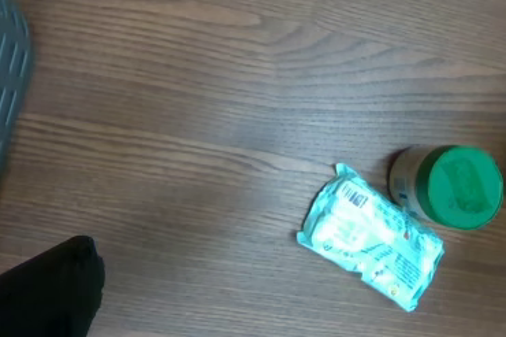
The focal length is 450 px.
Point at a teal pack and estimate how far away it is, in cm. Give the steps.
Location: (361, 233)
Opposite edges: (316, 200), (433, 273)
Size in pixels = sqrt((433 - 316)^2 + (273 - 200)^2) = 138 px
Physical size ≈ 12.1 cm
Depth = focal length * physical size / size in pixels = 450 * 12.1 / 138 = 39.5 cm
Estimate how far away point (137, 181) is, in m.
0.38
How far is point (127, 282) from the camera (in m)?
0.37
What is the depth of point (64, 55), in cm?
37.4
